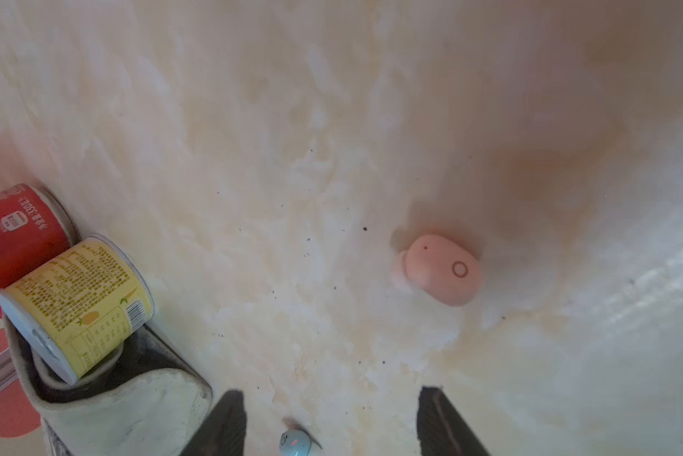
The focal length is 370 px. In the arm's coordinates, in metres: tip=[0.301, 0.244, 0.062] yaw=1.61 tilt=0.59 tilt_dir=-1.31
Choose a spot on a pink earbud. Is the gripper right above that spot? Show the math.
Pink earbud: at (436, 267)
Spot straight below the gripper: (407, 288)
Error right in the picture ~ 0.010 m
Error up in the picture ~ 0.020 m
Picture right, in the arm's axes = (cos(yaw), sin(yaw)) = (cos(1.61), sin(1.61)) = (-0.039, 0.999)
Picture up, in the arm's axes = (-sin(yaw), cos(yaw)) = (-0.999, -0.039)
Move = error right * picture right + error up * picture up = 0.010 * (-0.039, 0.999) + 0.020 * (-0.999, -0.039) = (-0.020, 0.009) m
Goal = tip + move = (0.301, 0.244) + (-0.020, 0.009) = (0.281, 0.253) m
Distance to move = sqrt((-0.020)**2 + 0.009**2) = 0.022 m
Lined up (within 0.02 m)? 0.022 >= 0.02, so no
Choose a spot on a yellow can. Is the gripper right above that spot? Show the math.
Yellow can: at (79, 304)
Spot straight below the gripper: (407, 288)
Error right in the picture ~ -0.193 m
Error up in the picture ~ -0.084 m
Picture right, in the arm's axes = (cos(yaw), sin(yaw)) = (cos(1.61), sin(1.61)) = (-0.039, 0.999)
Picture up, in the arm's axes = (-sin(yaw), cos(yaw)) = (-0.999, -0.039)
Move = error right * picture right + error up * picture up = -0.193 * (-0.039, 0.999) + (-0.084) * (-0.999, -0.039) = (0.091, -0.190) m
Goal = tip + move = (0.301, 0.244) + (0.091, -0.190) = (0.392, 0.054) m
Distance to move = sqrt(0.091**2 + (-0.190)**2) = 0.211 m
Lined up (within 0.02 m)? 0.211 >= 0.02, so no
